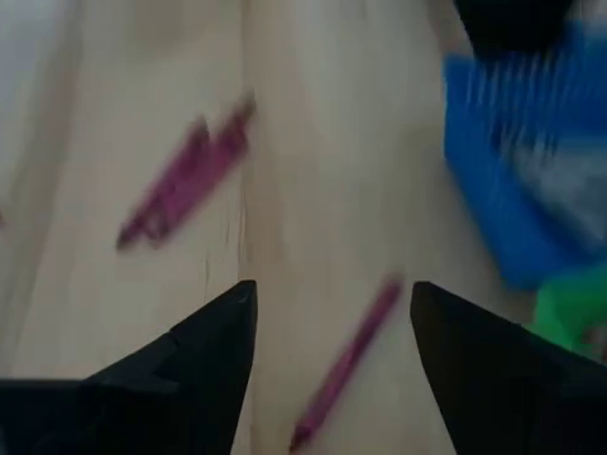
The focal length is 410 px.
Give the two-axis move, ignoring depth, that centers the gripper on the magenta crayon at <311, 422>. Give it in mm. 6 mm left, then 83 mm down
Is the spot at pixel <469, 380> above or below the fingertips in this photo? below
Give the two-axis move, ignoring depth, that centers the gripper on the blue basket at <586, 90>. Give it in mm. 146 mm right, then 52 mm up
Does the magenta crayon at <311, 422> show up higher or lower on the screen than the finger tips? lower
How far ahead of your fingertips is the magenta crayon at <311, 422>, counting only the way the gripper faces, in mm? 42 mm
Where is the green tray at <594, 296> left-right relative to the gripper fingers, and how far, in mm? 94 mm right
